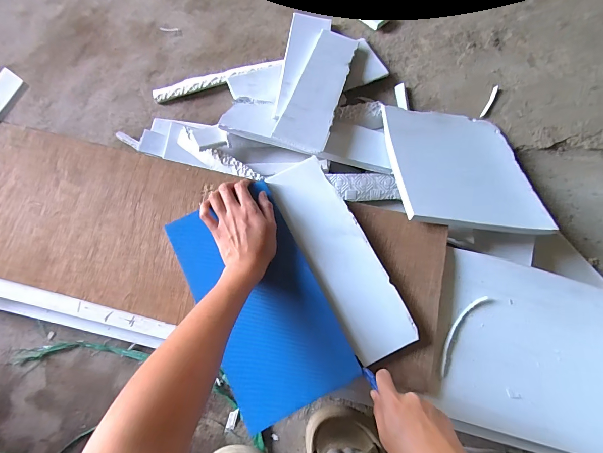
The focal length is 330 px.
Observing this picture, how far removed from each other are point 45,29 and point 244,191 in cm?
66.3

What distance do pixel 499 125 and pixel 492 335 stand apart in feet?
1.258

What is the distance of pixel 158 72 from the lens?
65.3cm

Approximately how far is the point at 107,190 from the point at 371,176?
1.324 ft

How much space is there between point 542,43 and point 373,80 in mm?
359

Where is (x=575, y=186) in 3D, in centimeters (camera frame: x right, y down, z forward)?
(48.5, -7.0, 58.0)

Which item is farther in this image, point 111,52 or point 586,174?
point 111,52

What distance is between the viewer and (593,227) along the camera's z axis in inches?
22.13

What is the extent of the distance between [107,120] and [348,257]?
533mm

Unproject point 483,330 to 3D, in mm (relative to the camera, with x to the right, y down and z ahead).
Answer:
(246, 140, 443)

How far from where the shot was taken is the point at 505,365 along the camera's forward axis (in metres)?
0.433

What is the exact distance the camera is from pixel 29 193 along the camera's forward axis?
0.485m

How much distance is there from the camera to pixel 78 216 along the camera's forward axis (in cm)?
47.7

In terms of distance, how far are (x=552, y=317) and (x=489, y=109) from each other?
1.233 ft

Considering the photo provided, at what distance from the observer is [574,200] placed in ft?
1.878

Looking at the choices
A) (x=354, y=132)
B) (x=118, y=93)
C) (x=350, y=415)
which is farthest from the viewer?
(x=118, y=93)

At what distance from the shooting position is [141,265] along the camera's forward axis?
1.510ft

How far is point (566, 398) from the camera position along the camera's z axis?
0.422m

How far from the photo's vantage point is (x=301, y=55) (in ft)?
1.939

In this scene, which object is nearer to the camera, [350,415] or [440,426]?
[440,426]

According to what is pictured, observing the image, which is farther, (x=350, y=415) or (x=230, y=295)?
(x=350, y=415)

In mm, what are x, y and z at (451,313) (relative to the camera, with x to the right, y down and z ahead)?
(205, 118, 448)

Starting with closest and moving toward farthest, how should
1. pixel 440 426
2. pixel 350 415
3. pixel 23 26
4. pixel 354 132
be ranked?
pixel 440 426, pixel 350 415, pixel 354 132, pixel 23 26
